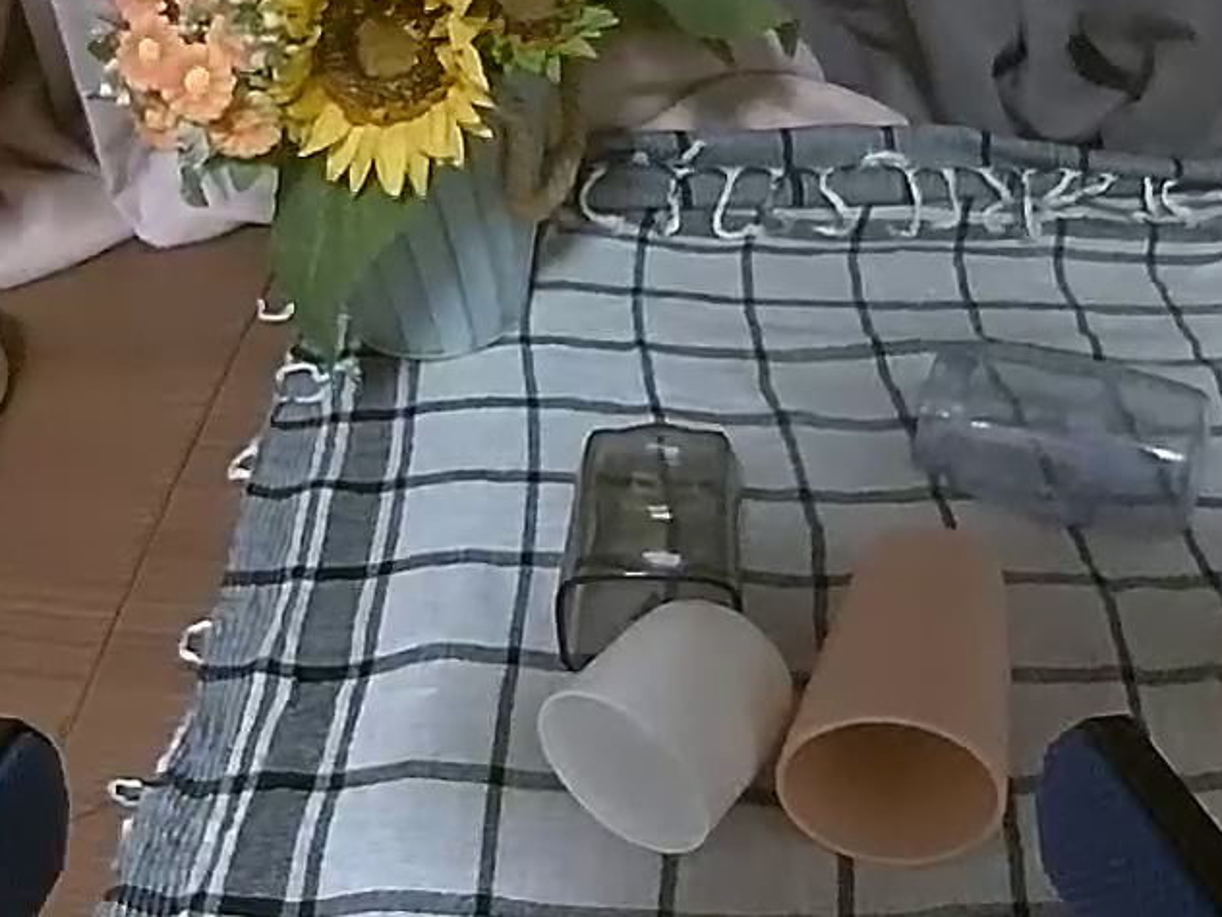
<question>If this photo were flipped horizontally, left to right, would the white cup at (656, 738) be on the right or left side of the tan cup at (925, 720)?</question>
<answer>right</answer>
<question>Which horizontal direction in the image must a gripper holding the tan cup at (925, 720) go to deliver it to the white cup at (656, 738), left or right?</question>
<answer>left</answer>
